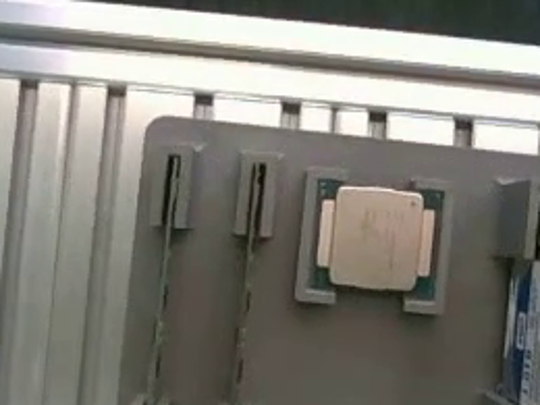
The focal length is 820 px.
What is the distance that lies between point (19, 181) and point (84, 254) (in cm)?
4.6

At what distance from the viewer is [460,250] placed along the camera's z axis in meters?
0.36

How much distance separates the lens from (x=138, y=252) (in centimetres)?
36.2

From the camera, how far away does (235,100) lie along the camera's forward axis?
37.7 centimetres

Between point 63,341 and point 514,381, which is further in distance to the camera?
point 63,341

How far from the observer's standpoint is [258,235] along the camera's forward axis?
346 mm

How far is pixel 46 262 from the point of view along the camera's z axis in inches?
14.67

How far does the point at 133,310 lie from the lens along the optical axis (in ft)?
1.18

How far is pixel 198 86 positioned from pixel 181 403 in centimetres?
14.3

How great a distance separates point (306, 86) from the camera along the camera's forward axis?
1.240 ft

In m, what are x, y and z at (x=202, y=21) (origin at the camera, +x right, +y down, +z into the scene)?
(-0.031, -0.083, 0.378)

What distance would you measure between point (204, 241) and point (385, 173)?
8.6 cm

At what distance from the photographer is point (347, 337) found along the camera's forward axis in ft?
1.18

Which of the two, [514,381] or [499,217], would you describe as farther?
[499,217]

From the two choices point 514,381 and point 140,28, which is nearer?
point 514,381

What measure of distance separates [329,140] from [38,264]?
14.4cm

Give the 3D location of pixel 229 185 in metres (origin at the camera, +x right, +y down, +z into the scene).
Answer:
(-0.018, -0.007, 0.364)

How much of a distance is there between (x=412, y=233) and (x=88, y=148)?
151 millimetres

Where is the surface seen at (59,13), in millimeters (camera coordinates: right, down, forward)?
(-96, -86, 376)

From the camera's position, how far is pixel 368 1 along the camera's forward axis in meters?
1.23

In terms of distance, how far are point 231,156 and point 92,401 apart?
12.8cm
